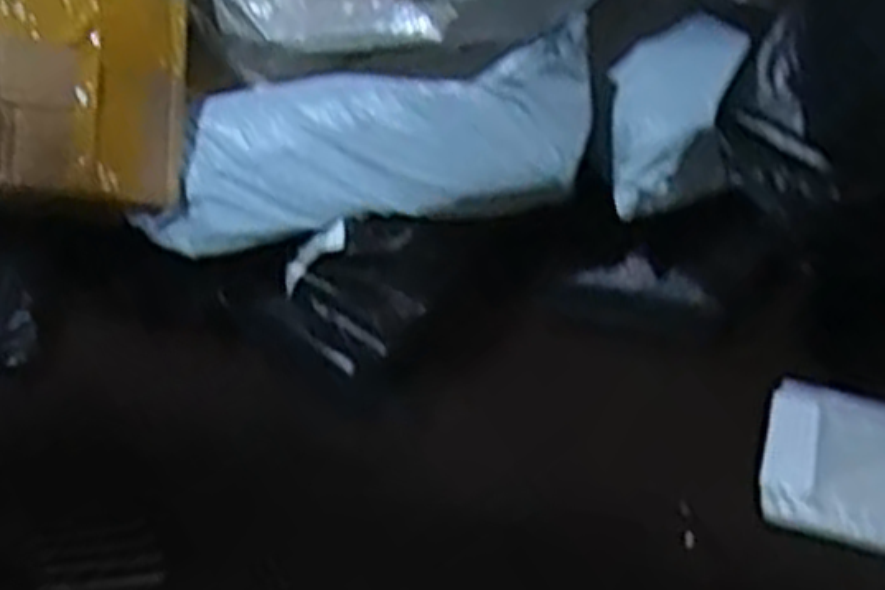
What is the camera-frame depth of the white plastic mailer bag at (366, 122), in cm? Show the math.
Edges: (136, 219), (590, 119)
Actual size across the view ≈ 30.4 cm
Apparent size = sqrt((590 - 136)^2 + (219 - 119)^2) = 465 px
Focal length ≈ 1230 px
Distance = focal length * actual size / apparent size = 1230 * 30.4 / 465 = 80.4 cm
